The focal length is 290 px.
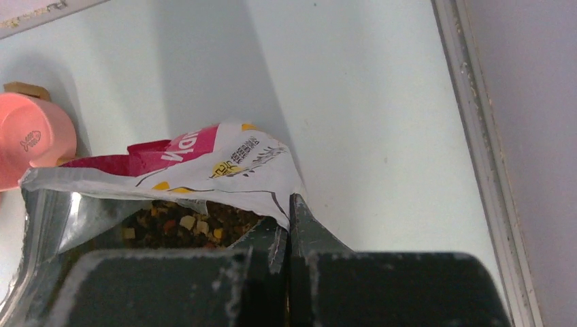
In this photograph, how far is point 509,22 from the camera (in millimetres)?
315

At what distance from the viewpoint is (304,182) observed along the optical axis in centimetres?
40.5

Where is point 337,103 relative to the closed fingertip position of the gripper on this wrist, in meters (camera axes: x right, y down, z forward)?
(0.063, -0.099, 0.246)

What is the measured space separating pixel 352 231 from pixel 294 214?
0.31 metres

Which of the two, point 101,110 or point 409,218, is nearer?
point 409,218

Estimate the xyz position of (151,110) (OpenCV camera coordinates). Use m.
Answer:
(-0.204, -0.080, 0.426)

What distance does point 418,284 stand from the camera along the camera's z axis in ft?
0.10

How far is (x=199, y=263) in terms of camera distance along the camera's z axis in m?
0.03

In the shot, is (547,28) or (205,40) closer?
(547,28)

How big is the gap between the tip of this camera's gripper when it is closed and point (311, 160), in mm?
256

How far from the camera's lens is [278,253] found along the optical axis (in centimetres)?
7.5

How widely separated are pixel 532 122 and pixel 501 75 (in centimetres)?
6.8

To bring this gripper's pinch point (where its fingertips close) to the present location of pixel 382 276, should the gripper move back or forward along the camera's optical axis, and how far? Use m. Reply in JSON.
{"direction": "back", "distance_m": 0.117}

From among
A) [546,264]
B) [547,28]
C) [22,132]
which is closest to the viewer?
[547,28]

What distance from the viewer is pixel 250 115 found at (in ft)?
1.34

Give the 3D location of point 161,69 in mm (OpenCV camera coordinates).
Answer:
(-188, -138, 422)

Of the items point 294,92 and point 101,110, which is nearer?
point 294,92

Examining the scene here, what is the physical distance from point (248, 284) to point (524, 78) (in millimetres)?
398

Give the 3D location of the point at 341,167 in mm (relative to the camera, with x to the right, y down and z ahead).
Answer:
(69, 4, 399)

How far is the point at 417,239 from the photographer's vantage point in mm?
392

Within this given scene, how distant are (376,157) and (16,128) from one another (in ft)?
1.70

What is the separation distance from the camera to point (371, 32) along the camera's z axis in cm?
38.7

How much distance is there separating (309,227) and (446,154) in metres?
0.35

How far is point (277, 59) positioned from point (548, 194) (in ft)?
1.20

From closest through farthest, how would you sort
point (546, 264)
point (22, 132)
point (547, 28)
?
point (547, 28), point (546, 264), point (22, 132)

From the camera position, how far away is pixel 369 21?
1.268 ft

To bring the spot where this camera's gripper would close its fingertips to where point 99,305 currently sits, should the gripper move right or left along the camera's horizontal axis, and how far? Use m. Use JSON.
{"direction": "left", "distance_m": 0.020}
